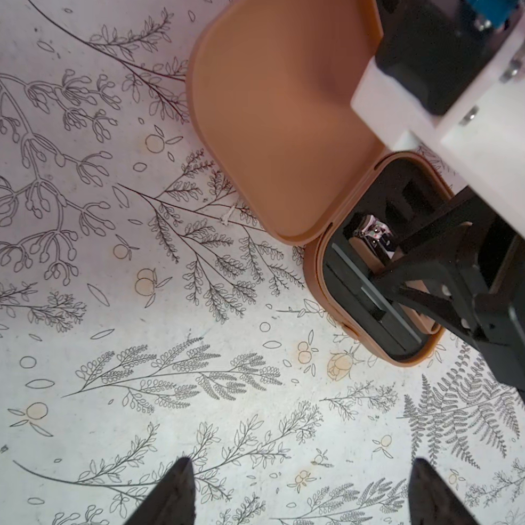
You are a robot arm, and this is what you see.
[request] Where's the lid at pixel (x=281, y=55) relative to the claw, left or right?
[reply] left
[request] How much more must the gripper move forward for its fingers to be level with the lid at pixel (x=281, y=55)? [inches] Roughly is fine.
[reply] 5
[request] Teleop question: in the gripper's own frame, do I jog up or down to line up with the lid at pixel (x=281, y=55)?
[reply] up
